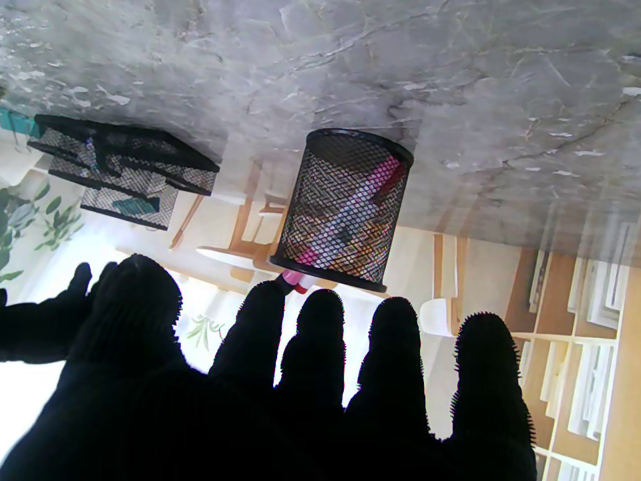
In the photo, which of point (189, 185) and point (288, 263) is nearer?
point (288, 263)

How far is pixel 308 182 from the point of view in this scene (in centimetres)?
26.6

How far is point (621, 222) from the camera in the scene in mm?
288

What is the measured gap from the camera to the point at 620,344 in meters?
0.403

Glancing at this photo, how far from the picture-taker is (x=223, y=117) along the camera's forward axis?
0.279m

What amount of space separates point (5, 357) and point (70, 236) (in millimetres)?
620

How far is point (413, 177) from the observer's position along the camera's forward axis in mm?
305

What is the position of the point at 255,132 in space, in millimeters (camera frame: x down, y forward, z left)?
(-88, 297, 53)

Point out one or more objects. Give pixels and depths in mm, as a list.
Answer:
- cup (344, 208): 256 mm

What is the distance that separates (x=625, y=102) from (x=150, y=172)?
40.3 cm

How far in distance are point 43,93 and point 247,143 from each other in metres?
0.203

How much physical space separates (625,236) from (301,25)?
329 mm

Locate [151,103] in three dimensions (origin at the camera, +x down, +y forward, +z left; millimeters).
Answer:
(-110, 288, 136)

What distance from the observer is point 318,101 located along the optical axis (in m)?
0.215

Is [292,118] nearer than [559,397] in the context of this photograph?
Yes

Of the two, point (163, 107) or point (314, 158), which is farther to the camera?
point (163, 107)

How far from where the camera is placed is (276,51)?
0.172 m

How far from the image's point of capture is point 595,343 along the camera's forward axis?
41.0 centimetres
